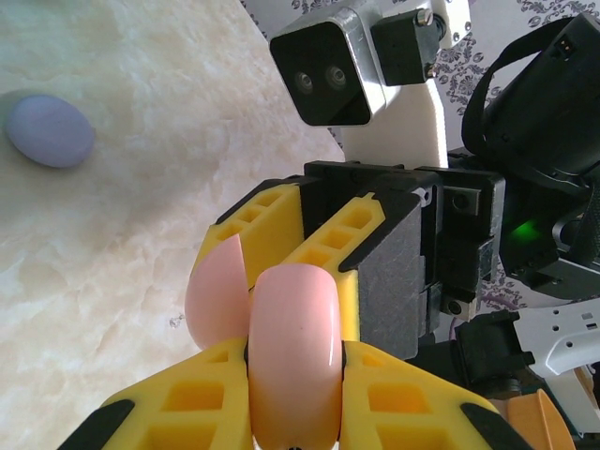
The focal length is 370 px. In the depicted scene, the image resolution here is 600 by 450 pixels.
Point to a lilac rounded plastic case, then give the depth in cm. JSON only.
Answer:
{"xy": [52, 131], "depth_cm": 23.1}

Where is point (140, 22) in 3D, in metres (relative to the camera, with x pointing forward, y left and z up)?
(0.365, 0.154, 0.205)

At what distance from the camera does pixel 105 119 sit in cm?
29.0

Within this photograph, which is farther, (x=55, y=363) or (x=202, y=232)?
(x=202, y=232)

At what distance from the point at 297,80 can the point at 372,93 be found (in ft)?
0.11

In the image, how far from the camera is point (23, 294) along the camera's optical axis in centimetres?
20.3

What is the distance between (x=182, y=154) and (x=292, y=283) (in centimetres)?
28.9

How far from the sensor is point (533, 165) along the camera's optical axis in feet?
0.57

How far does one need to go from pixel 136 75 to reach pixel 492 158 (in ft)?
1.00

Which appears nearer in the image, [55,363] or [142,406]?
[142,406]

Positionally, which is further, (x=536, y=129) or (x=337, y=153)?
(x=337, y=153)

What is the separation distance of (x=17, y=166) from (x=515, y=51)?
28.9 cm

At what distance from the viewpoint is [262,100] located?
485 millimetres

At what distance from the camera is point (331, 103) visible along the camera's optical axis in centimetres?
14.7

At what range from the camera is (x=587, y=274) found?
0.655 ft

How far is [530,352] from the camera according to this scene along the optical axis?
38.2cm

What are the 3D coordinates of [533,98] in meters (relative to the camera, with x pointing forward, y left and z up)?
(0.163, -0.108, 0.058)

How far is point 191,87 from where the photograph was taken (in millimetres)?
386
